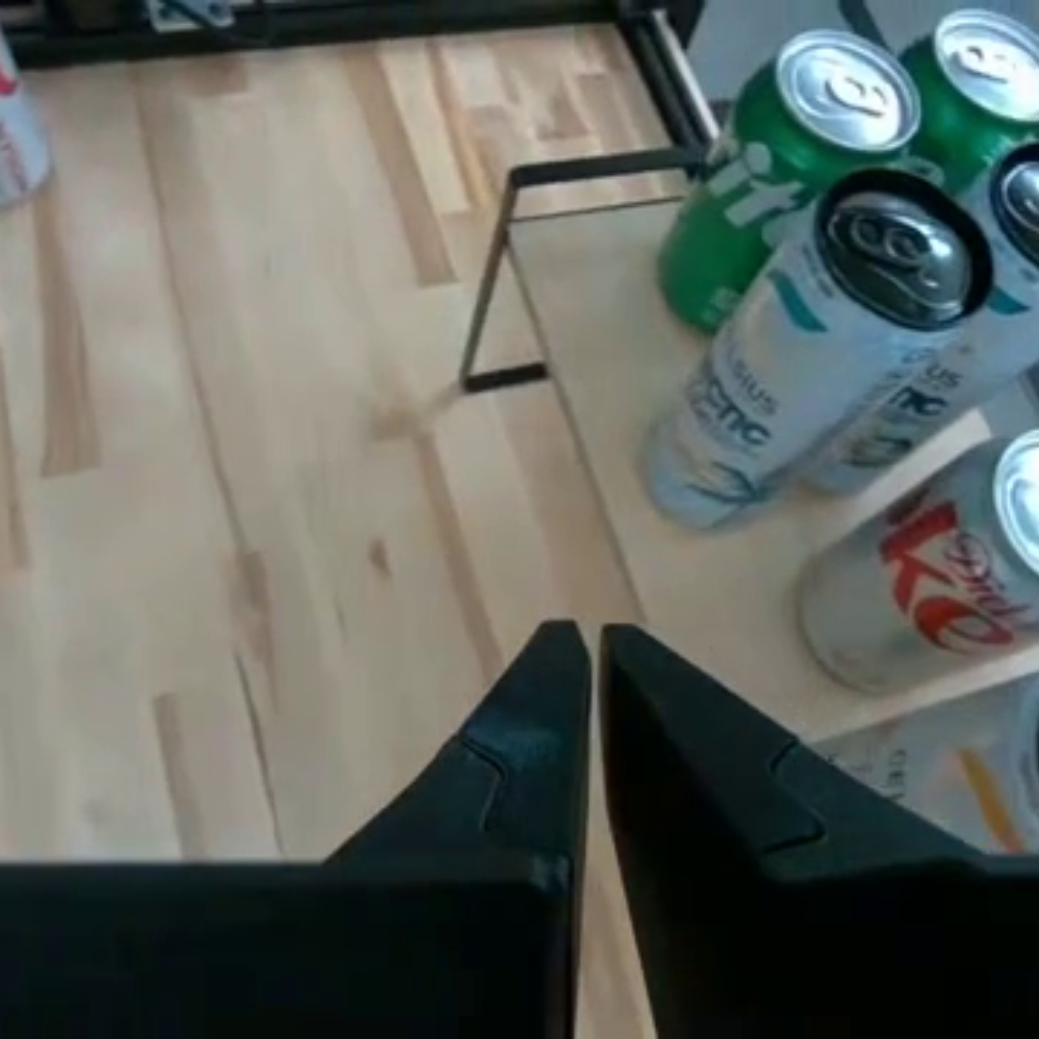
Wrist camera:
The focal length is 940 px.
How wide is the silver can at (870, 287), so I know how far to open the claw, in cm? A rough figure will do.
5cm
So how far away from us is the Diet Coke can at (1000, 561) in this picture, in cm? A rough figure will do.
27cm
